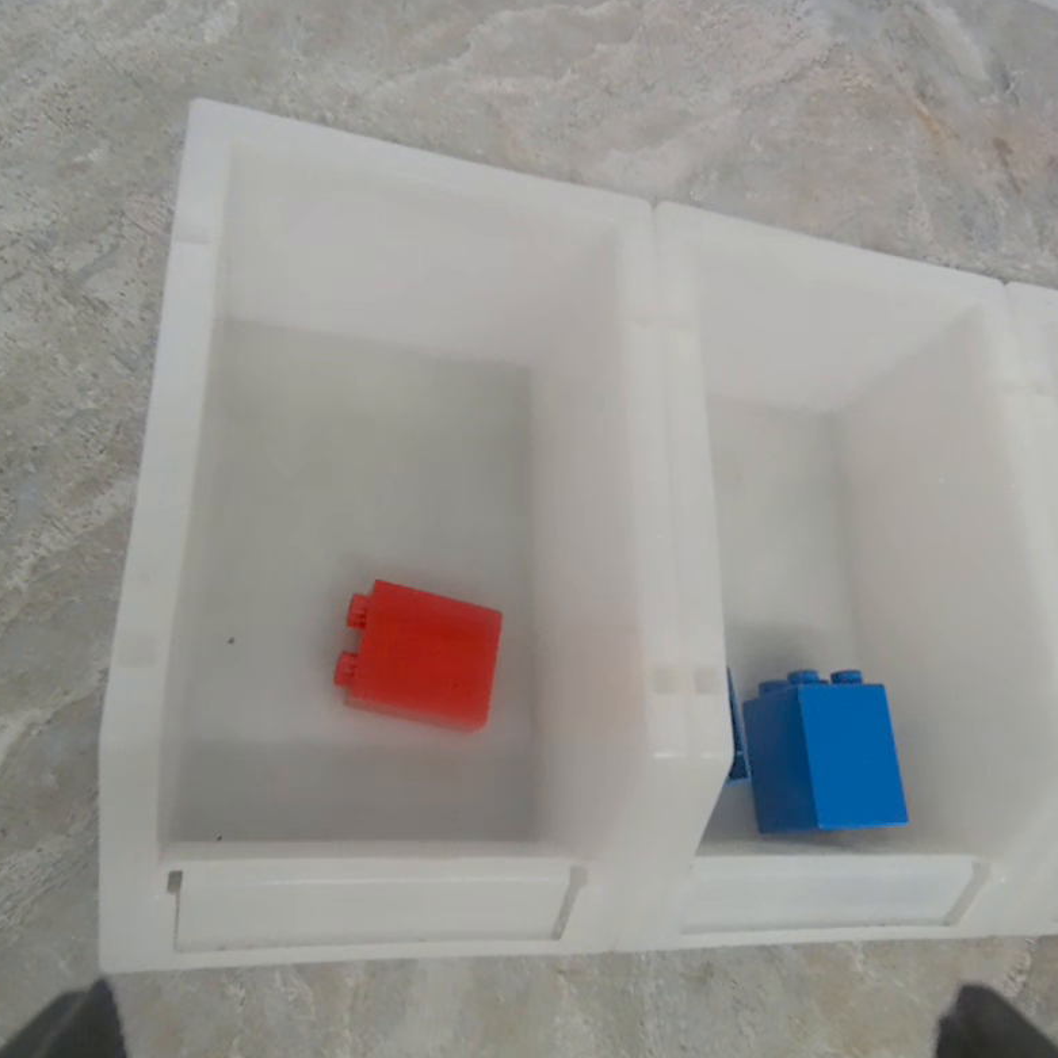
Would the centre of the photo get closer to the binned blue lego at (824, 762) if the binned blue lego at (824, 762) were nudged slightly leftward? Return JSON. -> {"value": "yes"}
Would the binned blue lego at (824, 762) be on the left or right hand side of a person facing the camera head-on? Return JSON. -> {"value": "left"}
